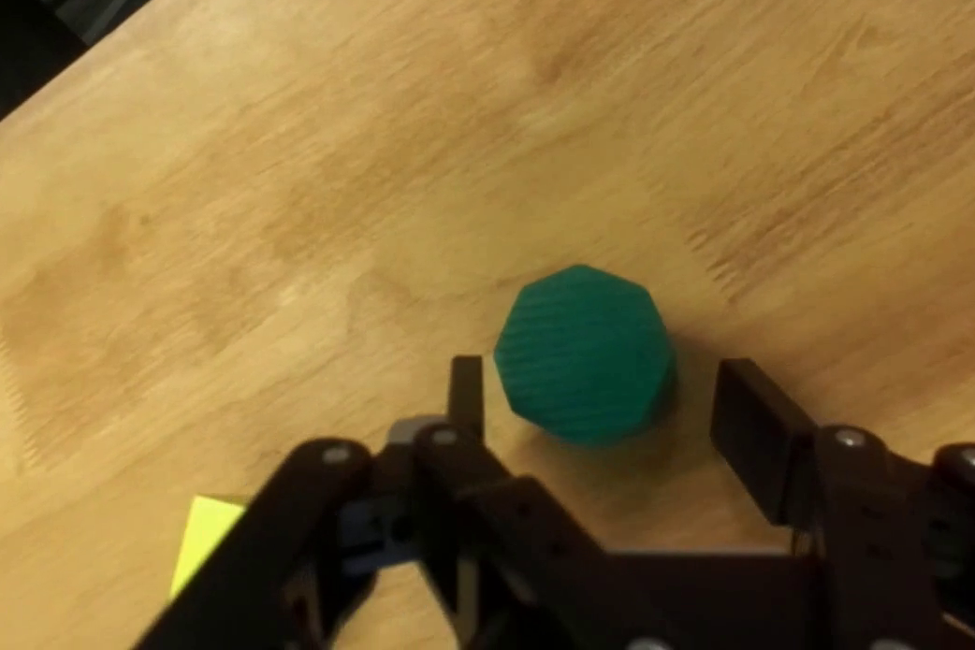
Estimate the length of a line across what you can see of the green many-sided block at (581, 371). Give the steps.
Real size ≈ 3.7 cm
Opposite edges: (554, 435), (622, 278)
Size in pixels = √((622 − 554)² + (435 − 278)²) = 171 px
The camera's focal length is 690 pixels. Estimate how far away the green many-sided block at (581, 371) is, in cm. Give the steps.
Depth = focal length × real size / size in pixels = 690 × 3.7 / 171 = 14.9 cm
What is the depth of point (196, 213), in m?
0.238
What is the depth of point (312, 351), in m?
0.212
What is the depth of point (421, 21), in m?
0.227
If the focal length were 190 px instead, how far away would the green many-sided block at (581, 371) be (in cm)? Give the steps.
Depth = focal length × real size / size in pixels = 190 × 3.7 / 171 = 4.1 cm
